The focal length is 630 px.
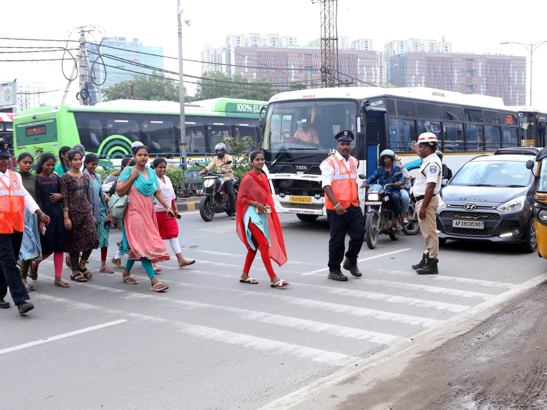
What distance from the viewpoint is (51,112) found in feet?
72.2

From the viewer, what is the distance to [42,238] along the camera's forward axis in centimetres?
822

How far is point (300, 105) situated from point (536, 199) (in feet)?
21.3

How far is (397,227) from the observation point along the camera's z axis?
11652 mm

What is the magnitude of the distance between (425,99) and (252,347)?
38.4 feet

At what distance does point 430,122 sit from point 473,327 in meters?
10.6

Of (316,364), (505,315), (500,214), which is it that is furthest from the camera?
(500,214)

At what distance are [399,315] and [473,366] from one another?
1698 millimetres

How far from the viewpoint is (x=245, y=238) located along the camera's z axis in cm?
800

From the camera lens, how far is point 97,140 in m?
22.7

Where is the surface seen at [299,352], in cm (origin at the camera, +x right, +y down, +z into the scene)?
(22, 124, 530)

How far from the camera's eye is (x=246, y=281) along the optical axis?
8.23 meters

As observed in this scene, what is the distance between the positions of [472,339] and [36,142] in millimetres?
19925

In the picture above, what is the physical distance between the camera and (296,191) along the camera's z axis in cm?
1320

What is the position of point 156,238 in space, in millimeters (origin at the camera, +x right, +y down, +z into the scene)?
(-1443, 410, 7884)

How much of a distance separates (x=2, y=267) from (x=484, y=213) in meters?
7.13

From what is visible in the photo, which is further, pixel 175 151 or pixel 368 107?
pixel 175 151

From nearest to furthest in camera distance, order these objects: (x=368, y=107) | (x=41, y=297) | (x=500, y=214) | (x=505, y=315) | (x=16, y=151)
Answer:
(x=505, y=315) → (x=41, y=297) → (x=500, y=214) → (x=368, y=107) → (x=16, y=151)

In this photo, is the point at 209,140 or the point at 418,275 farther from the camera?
the point at 209,140

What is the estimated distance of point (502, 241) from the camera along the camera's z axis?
10010 mm

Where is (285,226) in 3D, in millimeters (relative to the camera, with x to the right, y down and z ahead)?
(270, 493, 14408)

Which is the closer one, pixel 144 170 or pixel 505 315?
pixel 505 315

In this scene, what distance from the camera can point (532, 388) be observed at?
4.23 metres
